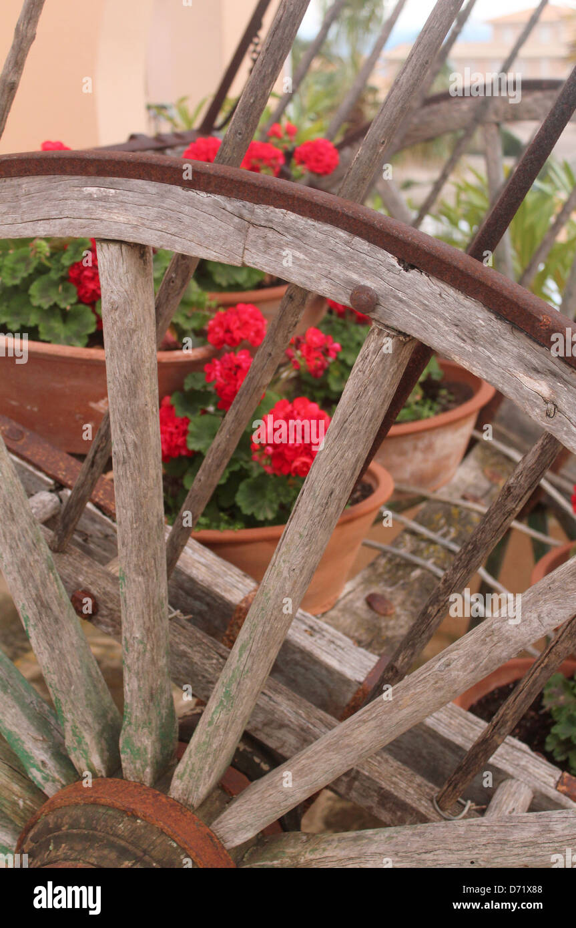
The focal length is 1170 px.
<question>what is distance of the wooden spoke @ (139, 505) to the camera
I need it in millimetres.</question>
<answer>It's 1073 mm away.</answer>
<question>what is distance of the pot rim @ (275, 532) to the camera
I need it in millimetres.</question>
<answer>It's 1367 mm away.</answer>
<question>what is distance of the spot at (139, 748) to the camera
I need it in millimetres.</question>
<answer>It's 1140 mm away.</answer>
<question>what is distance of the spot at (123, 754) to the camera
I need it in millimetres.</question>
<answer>It's 1148 mm away.</answer>
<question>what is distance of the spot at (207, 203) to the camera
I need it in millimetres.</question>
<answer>It's 978 mm away.</answer>
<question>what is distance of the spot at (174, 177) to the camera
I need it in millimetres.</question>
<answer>It's 982 mm away.</answer>
